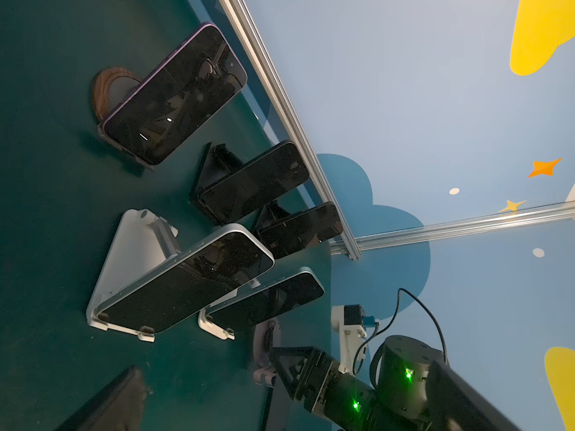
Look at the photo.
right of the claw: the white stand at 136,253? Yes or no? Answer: no
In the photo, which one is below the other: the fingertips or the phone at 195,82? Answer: the fingertips
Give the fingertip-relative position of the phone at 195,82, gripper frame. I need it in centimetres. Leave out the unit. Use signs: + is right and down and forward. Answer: -8.8, -6.4, 22.8
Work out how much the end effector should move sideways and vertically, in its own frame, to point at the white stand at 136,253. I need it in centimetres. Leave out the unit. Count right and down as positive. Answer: -14.9, 7.9
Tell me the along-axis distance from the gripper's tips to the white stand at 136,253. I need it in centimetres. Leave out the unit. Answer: 16.7
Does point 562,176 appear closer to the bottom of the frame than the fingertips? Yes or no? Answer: no
